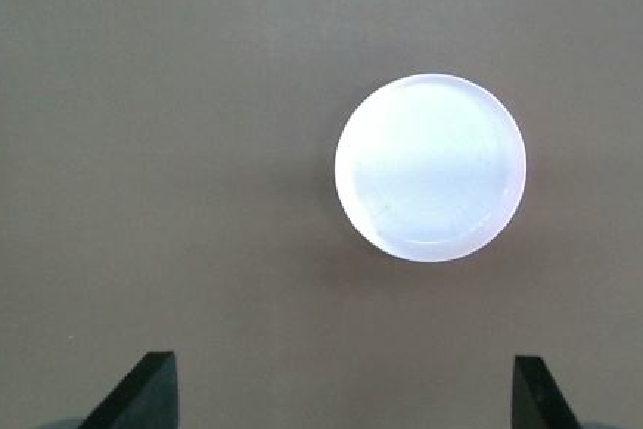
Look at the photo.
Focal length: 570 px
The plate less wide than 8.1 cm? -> No
